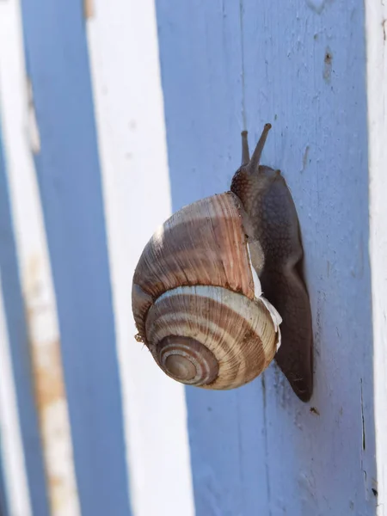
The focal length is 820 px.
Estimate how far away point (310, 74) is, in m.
0.140
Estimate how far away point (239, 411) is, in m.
0.186
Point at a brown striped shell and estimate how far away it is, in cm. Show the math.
Location: (205, 297)
Edges: (189, 205), (218, 387)
Size in the image = √((218 − 189)² + (387 − 205)²) = 184 px
Physical size ≈ 3.3 cm
Distance = focal length × physical size / size in the image = 820 × 3.3 / 184 = 14.7 cm
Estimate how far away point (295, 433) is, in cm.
16.0
